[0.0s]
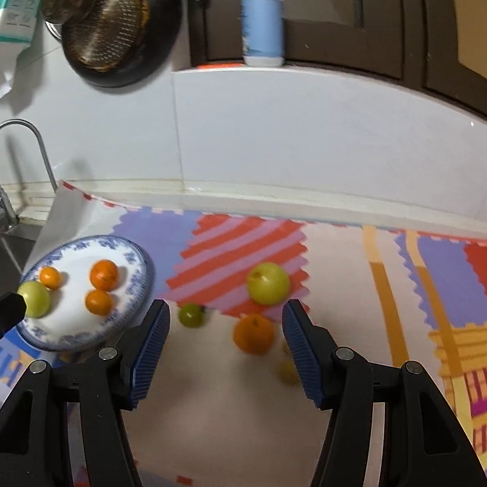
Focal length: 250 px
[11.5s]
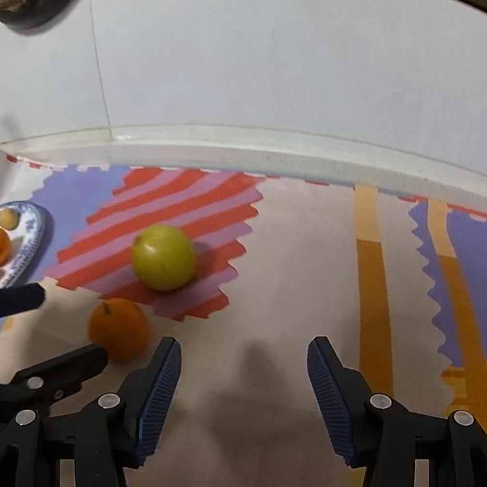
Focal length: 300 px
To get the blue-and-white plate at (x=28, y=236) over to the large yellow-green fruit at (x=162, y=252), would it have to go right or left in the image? Right.
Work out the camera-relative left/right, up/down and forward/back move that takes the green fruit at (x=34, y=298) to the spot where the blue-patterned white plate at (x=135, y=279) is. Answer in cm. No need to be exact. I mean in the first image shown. Right by 13 cm, up by 2 cm, forward by 7 cm.
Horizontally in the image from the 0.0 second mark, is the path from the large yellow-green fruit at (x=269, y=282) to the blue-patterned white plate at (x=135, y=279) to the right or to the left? Left.
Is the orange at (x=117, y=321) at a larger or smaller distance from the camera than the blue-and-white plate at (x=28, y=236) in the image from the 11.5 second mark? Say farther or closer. Closer.
